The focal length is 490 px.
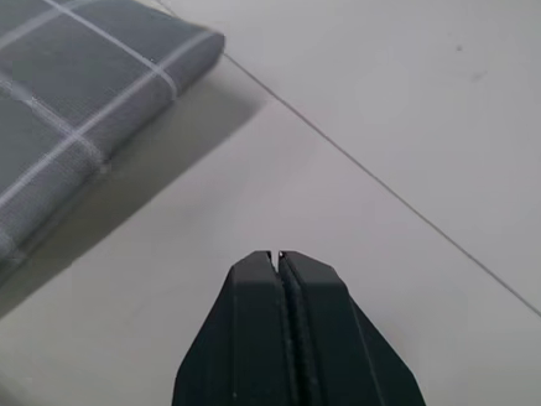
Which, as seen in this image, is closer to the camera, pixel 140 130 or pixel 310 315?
pixel 310 315

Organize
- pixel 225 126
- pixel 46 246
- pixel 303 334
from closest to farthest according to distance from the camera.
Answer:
pixel 303 334 < pixel 46 246 < pixel 225 126

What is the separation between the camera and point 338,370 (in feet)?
0.205

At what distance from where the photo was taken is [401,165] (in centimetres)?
21.2

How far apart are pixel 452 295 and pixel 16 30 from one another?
0.182m

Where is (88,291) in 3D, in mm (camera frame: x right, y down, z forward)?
(-54, 26, 140)

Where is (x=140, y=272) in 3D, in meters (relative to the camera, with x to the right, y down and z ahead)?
(-0.041, 0.022, 0.149)

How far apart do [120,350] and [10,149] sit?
71 millimetres

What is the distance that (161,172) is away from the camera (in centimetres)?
17.5

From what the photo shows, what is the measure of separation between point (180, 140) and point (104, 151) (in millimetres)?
37

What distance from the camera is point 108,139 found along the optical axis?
0.158 meters

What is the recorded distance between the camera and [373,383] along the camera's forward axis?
0.205 ft

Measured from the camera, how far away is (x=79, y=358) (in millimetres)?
127

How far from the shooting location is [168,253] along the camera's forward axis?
0.156 meters

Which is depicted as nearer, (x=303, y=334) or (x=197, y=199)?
(x=303, y=334)

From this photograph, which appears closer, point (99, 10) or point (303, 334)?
point (303, 334)

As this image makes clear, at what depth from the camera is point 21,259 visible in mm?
138

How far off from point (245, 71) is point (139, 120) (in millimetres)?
76

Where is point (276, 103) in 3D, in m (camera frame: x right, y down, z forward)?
(0.002, -0.044, 0.220)

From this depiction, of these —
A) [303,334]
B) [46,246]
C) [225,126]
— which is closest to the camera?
[303,334]

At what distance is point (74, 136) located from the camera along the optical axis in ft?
0.500

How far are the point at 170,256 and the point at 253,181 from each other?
0.047m
